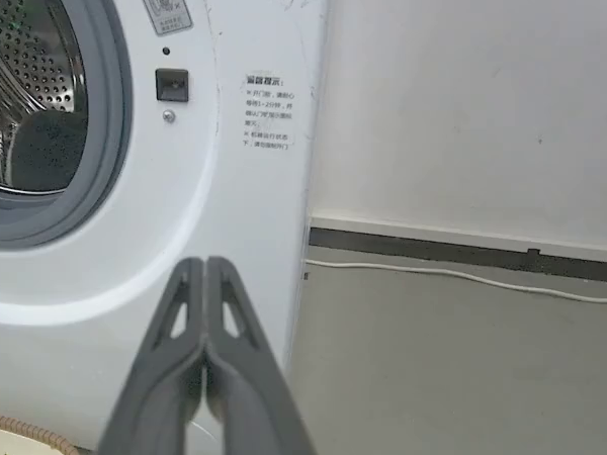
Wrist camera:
Prompt: From the camera, how far is the spot at pixel [180, 204], in cm? Format: JSON
Response: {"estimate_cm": 37.4}

Prompt: How far does the camera sit from the spot at pixel [315, 252], in cm? Format: JSON
Response: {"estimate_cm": 100.1}

Prompt: What's the length of the vector from the spot at pixel [180, 204] to the spot at pixel [75, 356], in cm? Format: JSON
Response: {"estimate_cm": 21.7}

Prompt: Estimate how far from the lens the spot at pixel [347, 43] is. [cm] Format: JSON
Response: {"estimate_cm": 80.9}

